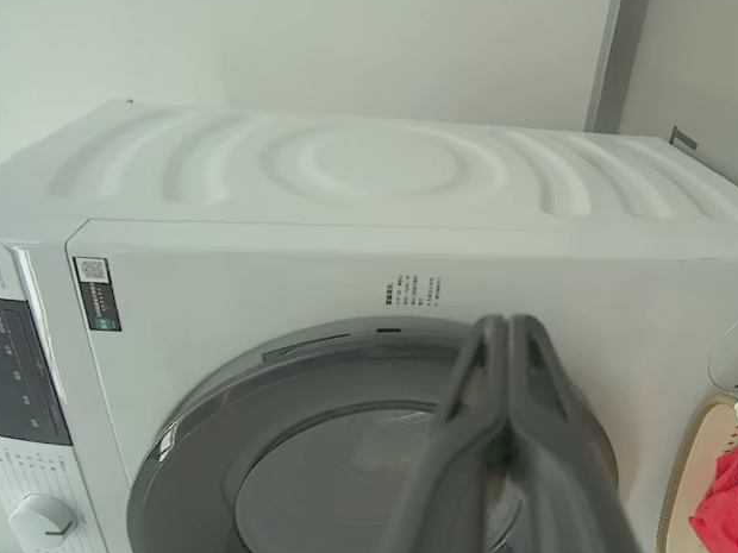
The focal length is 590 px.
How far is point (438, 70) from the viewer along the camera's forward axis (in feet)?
3.000

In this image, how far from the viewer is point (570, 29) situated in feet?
2.907

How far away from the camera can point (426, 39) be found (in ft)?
2.938

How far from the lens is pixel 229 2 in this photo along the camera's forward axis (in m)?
0.872

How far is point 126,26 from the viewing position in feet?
2.897

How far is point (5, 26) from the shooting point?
88.3 centimetres

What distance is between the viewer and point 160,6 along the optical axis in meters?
0.871

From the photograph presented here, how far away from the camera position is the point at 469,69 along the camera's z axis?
914 mm

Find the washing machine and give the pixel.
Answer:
[629,294]
